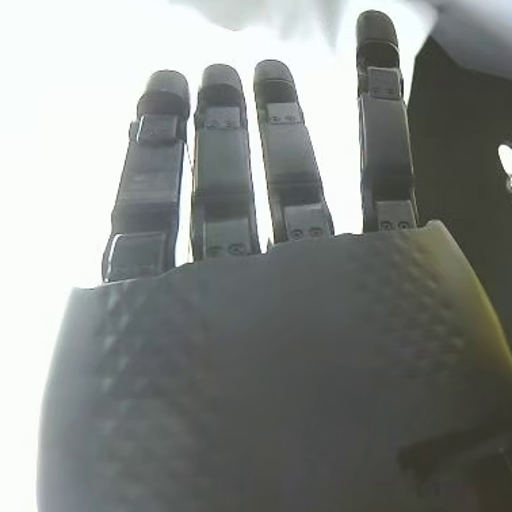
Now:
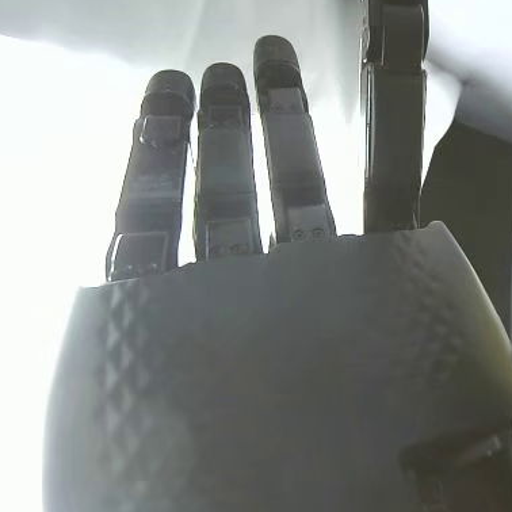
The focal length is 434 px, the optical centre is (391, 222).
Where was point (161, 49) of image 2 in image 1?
out of view
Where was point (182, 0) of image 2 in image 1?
out of view
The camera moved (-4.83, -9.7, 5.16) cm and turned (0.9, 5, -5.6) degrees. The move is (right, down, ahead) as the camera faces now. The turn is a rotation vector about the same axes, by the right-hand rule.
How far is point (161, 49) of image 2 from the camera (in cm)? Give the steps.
Match in image 1: out of view, so can't triangulate
Depth by eye ~ 25.1 cm
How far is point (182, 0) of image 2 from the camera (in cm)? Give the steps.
Match in image 1: out of view, so can't triangulate
Depth by eye ~ 25.0 cm
